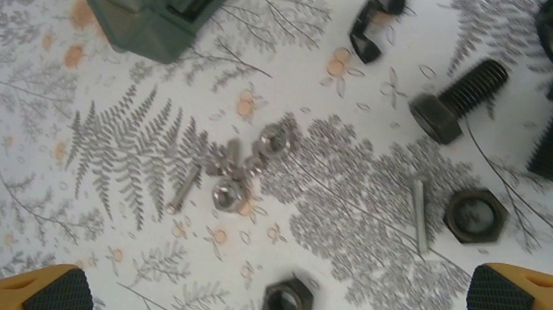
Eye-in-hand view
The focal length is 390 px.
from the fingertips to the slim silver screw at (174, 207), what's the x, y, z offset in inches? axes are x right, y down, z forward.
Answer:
(-2.6, 0.3, 6.1)
